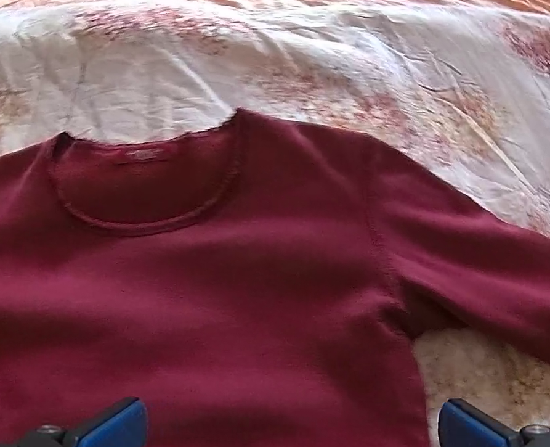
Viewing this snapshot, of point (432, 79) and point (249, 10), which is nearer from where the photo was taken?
point (432, 79)

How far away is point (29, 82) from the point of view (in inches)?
16.85

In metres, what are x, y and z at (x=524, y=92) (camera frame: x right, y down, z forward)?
(0.299, -0.170, 0.487)

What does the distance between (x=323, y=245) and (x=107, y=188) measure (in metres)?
0.183

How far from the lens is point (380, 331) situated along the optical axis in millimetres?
306

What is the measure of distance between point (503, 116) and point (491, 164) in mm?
86

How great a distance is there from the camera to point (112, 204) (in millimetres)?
362

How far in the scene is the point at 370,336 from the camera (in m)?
0.306

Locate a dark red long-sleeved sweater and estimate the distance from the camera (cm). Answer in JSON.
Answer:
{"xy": [178, 284], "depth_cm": 33.3}

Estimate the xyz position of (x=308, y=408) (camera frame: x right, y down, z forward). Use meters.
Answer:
(0.022, 0.122, 0.287)

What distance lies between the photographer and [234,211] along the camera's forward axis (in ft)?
1.201

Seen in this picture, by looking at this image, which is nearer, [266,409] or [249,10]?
[266,409]

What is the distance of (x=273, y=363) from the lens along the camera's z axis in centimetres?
30.5

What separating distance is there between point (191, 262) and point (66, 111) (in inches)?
8.53

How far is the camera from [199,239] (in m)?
0.351

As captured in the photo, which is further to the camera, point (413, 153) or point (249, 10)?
point (249, 10)

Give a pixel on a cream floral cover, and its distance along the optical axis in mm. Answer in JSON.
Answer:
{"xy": [350, 49], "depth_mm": 490}

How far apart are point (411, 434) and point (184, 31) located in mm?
434

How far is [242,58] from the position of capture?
0.450 meters
